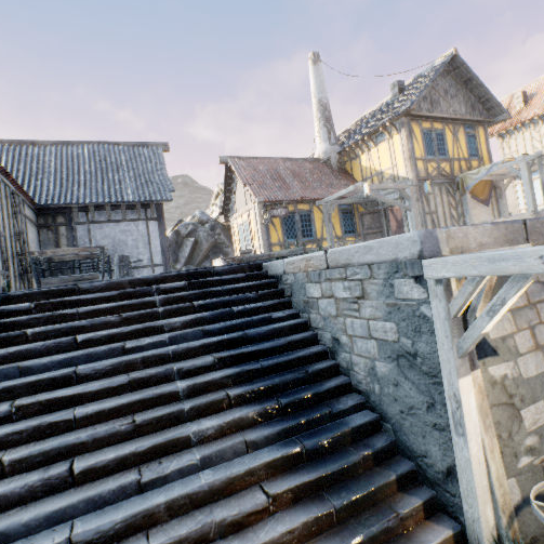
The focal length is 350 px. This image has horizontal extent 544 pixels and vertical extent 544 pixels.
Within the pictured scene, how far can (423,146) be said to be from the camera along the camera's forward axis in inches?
614

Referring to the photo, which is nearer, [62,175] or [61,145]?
[62,175]

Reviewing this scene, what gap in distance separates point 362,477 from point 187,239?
21.3 m

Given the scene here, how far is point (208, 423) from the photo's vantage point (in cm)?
407

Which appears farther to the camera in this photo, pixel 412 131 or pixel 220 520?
pixel 412 131

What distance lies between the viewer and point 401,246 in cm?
358

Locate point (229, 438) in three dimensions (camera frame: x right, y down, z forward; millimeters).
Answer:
(-473, 1879, 4030)

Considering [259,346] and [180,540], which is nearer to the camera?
[180,540]

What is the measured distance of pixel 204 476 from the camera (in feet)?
12.0

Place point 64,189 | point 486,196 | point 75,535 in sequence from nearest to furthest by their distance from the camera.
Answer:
point 75,535 → point 64,189 → point 486,196

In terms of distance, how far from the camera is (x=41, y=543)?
3.03 m

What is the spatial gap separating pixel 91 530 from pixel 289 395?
2.38 metres

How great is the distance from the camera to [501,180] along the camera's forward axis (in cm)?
1710

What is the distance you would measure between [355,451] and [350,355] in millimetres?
1189

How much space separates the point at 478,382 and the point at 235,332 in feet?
11.0

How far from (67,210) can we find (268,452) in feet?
38.5

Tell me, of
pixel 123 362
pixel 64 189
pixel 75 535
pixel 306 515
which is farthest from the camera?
pixel 64 189

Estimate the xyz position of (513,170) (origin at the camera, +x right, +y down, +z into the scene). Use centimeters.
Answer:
(1005, -425, 1400)

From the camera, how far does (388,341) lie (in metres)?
4.05

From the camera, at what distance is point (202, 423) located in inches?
161

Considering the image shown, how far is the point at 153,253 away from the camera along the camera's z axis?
1335 cm

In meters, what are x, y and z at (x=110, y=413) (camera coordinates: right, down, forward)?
(-1.85, 1.62, 4.11)

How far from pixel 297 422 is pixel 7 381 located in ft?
11.7
